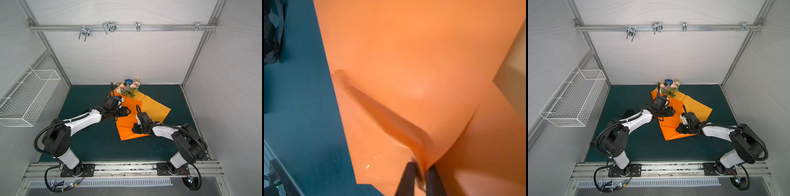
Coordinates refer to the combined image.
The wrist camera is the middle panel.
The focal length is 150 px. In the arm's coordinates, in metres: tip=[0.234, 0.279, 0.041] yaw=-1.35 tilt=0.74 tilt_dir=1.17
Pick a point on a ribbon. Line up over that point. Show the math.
Ribbon: at (264, 29)
Going straight down, the gripper lands at: (425, 162)
Offset right in the picture ≈ -0.369 m
Offset up in the picture ≈ 0.137 m
Picture right, in the arm's axes = (cos(yaw), sin(yaw)) = (cos(-1.35), sin(-1.35)) = (0.219, -0.976)
Picture up, in the arm's axes = (-sin(yaw), cos(yaw)) = (0.976, 0.219)
Move = offset right · picture right + offset up · picture up = -0.369 · (0.219, -0.976) + 0.137 · (0.976, 0.219) = (0.053, 0.390) m
New position = tip + move = (0.234, 0.279) + (0.053, 0.390) = (0.287, 0.669) m
Length of the move = √(0.053² + 0.390²) = 0.394 m
Lined up to begin with (within 0.02 m)? 0.394 ≥ 0.02, so no
